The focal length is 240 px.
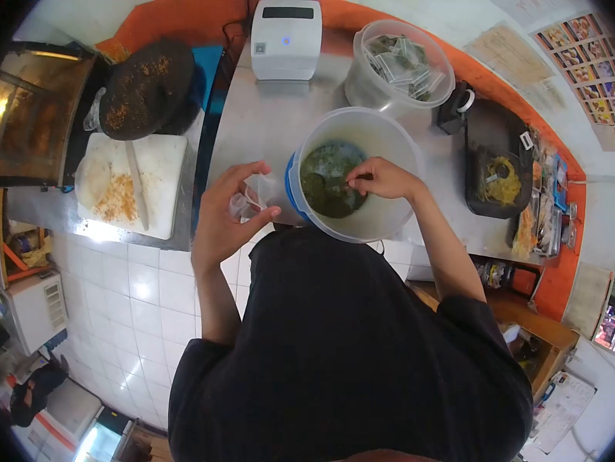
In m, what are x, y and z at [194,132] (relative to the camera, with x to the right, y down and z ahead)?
(-0.325, -0.280, 0.580)

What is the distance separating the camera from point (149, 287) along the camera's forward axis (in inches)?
55.24

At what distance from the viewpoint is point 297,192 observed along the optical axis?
16.20 inches

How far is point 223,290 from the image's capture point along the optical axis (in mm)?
358

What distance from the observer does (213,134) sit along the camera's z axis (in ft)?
1.914

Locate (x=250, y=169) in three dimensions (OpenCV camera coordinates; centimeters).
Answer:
(-7.3, -7.8, 28.5)

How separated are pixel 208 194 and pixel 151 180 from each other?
1.430 feet

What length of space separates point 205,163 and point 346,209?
41.4cm

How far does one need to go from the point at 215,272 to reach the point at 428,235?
358mm

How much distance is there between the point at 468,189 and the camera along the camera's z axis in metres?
0.701

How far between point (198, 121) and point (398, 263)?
4.873 ft

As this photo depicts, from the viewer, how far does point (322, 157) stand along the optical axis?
2.016 ft

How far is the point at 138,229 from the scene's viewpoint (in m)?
0.570

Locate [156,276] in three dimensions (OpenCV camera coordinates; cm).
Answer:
(-109.3, 32.2, 142.1)

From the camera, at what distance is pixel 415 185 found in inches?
14.95

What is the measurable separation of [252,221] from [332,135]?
41.5cm

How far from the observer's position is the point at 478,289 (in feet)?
1.050
